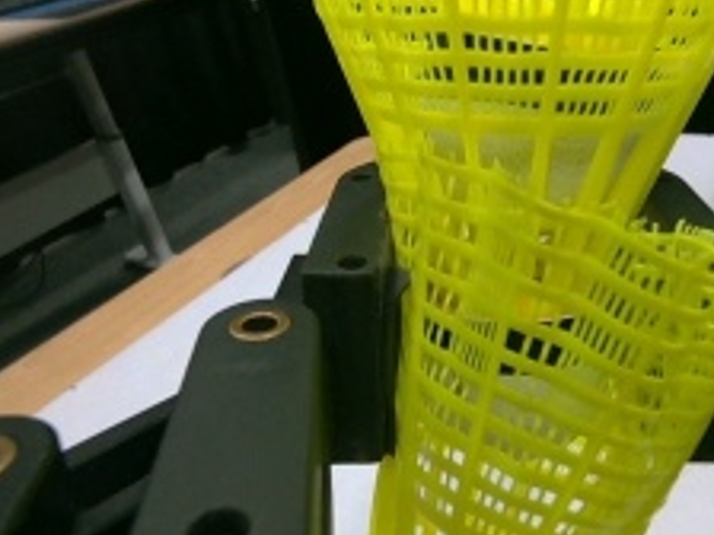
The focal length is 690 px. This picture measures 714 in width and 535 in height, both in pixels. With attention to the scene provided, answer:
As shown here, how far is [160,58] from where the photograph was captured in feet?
7.066

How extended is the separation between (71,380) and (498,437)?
416mm

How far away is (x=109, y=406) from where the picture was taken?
0.392 meters

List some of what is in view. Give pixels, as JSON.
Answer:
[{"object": "yellow mesh", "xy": [549, 259]}]

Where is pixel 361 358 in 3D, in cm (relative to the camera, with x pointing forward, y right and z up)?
(8.4, 0.1, -1.1)

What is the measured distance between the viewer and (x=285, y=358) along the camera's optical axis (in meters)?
0.074

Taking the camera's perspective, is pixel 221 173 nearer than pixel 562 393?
No

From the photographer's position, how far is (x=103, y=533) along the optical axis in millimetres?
71

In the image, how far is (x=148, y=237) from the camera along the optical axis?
1889mm

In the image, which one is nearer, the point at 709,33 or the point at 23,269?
the point at 709,33

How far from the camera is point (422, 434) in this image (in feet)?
0.276

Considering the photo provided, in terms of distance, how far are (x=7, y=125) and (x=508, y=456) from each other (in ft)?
6.340

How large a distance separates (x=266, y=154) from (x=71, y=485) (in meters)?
2.503

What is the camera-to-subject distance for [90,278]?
2034mm

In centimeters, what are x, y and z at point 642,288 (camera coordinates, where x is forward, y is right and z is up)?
(7.0, 3.0, -0.2)

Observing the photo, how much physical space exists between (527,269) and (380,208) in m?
0.029

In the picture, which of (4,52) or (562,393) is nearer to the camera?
(562,393)

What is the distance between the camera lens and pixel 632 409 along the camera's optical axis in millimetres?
74
